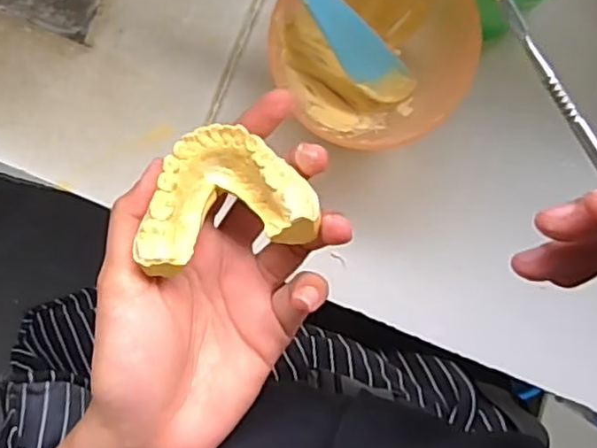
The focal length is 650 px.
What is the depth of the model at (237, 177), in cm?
26.1
